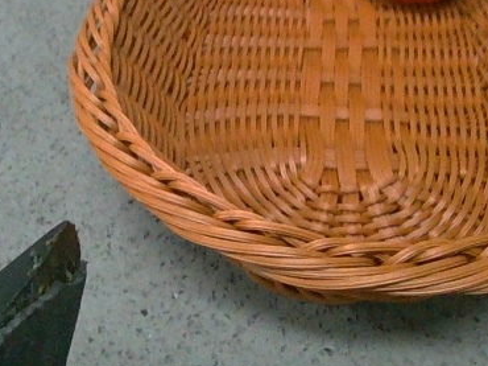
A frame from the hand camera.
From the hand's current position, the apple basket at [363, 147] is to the right.
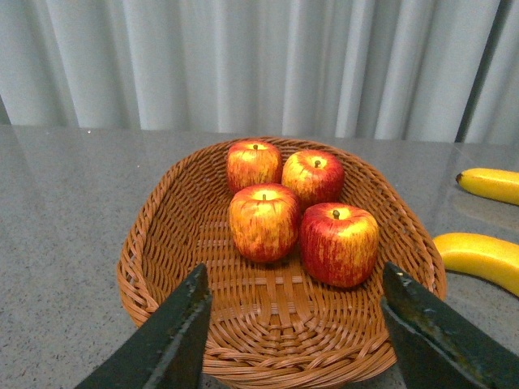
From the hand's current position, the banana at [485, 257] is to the right.
